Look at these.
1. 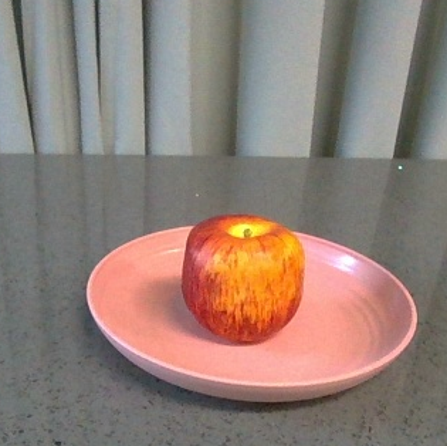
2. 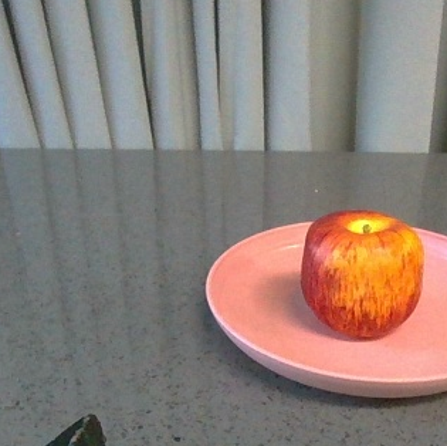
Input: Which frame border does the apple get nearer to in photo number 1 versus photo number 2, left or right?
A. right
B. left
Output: B.
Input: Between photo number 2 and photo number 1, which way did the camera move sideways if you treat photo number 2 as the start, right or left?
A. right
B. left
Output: A.
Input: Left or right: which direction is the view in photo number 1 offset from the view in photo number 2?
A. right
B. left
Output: A.
